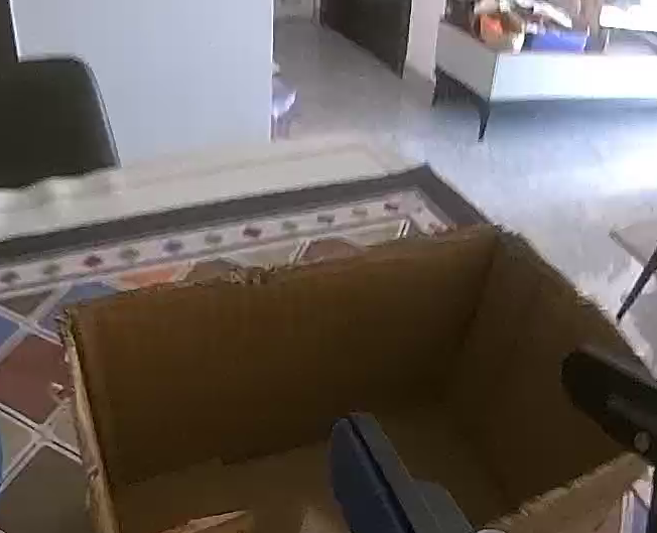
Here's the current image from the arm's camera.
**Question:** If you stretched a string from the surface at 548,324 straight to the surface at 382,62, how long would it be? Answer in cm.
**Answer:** 295.5 cm

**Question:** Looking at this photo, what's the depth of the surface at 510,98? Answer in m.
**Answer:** 2.343 m

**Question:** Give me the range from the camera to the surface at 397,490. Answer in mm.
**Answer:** 101 mm

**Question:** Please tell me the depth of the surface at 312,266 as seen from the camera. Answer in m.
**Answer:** 0.285 m

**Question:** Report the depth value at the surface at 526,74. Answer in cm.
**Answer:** 229.7 cm

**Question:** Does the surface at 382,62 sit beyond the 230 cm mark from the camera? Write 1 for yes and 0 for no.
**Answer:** 1

